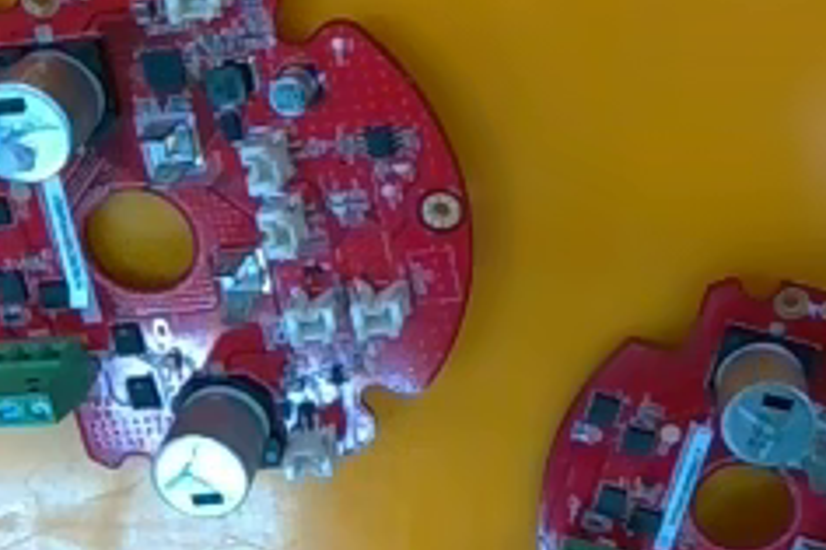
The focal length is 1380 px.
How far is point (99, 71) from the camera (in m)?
0.211
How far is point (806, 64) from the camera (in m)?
0.234
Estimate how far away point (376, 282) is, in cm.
22.2
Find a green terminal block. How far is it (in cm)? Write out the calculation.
Location: (8, 387)
Endpoints: (27, 345), (32, 426)
Apparent size = sqrt((32 - 27)^2 + (426 - 345)^2) = 81 px
Physical size: about 1.3 cm
Distance from the camera = focal length * physical size / apparent size = 1380 * 1.3 / 81 = 22.1 cm
